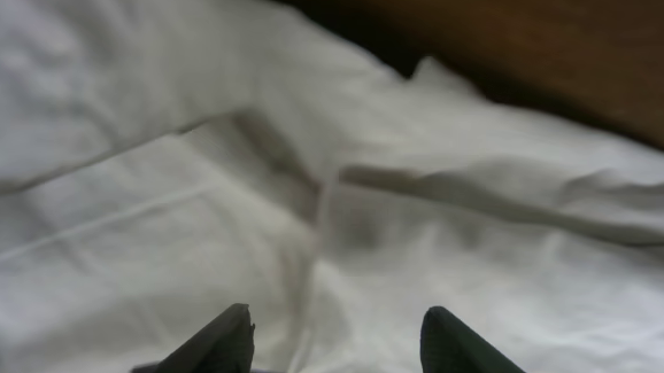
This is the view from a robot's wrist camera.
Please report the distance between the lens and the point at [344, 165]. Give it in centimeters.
~13.1 cm
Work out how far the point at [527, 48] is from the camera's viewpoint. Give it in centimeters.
~13.8 cm
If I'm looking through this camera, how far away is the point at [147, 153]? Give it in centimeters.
~13.7 cm
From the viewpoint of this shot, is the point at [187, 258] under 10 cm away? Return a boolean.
false
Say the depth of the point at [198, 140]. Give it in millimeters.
~126 mm
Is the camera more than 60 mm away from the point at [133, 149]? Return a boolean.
true
